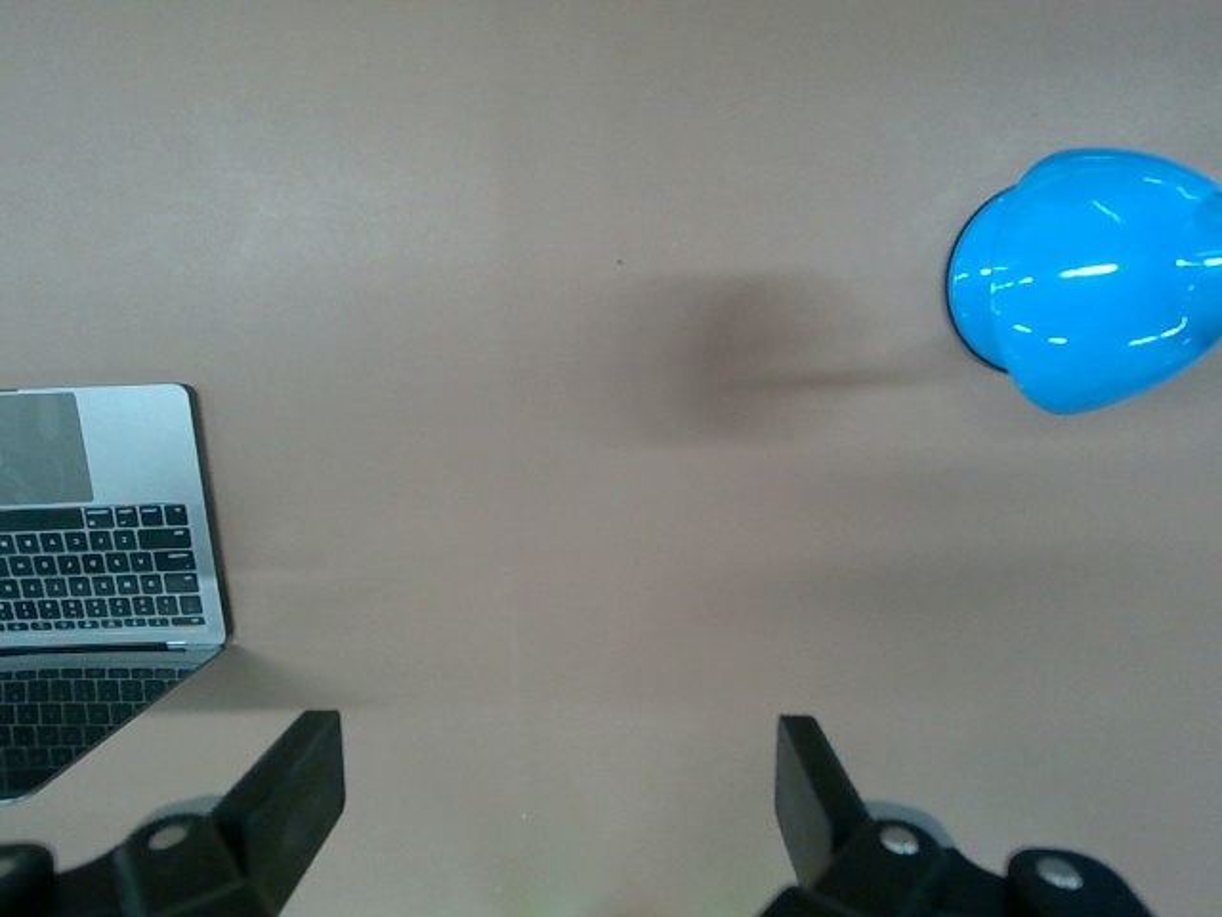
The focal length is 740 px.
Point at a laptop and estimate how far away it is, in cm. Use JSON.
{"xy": [111, 591], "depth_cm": 57.9}
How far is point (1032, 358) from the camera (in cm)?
32.0
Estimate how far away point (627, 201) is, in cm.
52.8
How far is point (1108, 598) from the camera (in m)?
0.589
